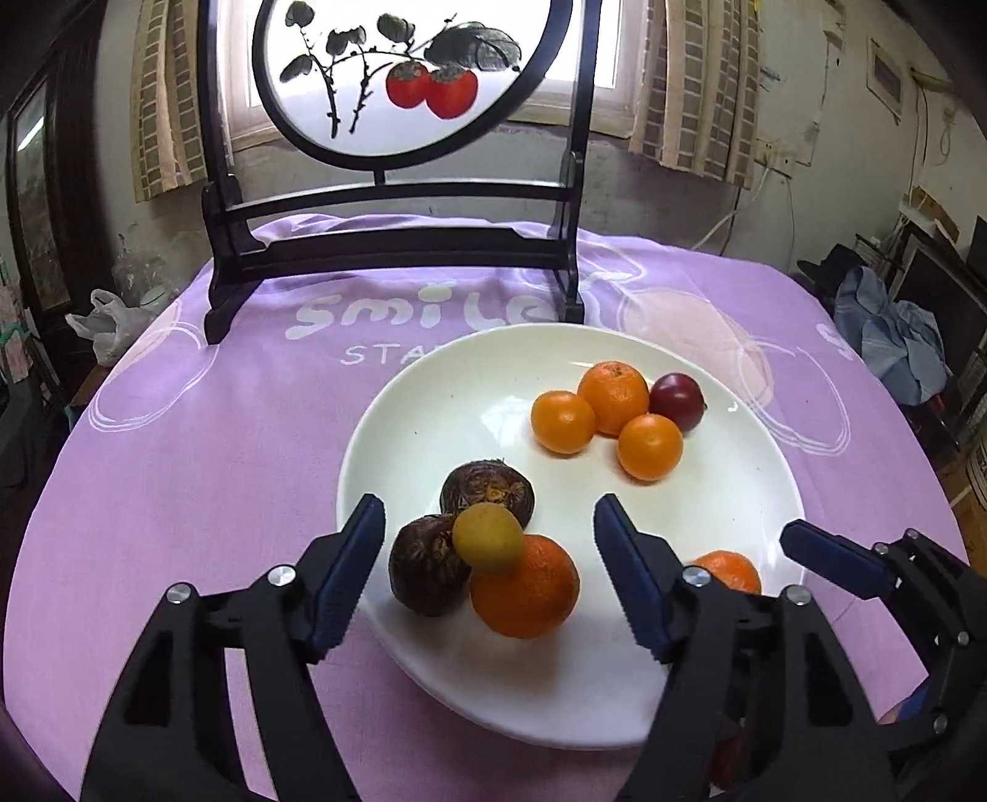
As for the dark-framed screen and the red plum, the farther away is the dark-framed screen.
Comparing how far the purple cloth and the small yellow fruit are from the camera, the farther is the purple cloth.
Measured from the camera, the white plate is 23 centimetres away.
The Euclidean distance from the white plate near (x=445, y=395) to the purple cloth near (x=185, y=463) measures 19 centimetres.
